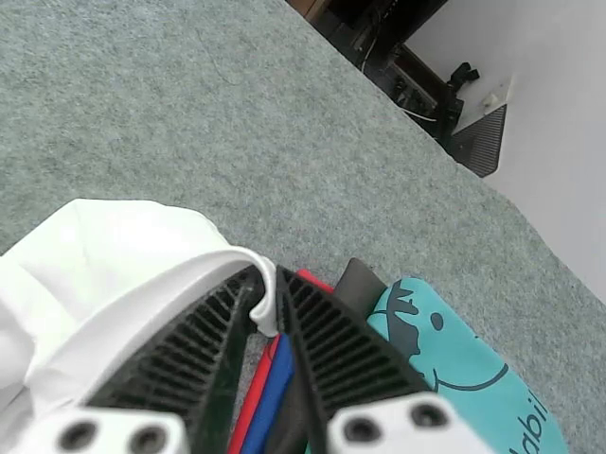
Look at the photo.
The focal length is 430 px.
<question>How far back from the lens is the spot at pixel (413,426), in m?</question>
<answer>0.074 m.</answer>
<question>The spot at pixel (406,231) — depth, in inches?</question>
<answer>13.6 in.</answer>
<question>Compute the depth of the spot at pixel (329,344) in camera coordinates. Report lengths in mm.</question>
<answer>98 mm.</answer>
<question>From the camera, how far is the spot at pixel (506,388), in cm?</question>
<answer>24.7 cm.</answer>
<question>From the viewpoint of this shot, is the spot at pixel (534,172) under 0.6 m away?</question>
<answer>Nope.</answer>
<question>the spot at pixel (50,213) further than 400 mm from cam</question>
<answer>Nope.</answer>
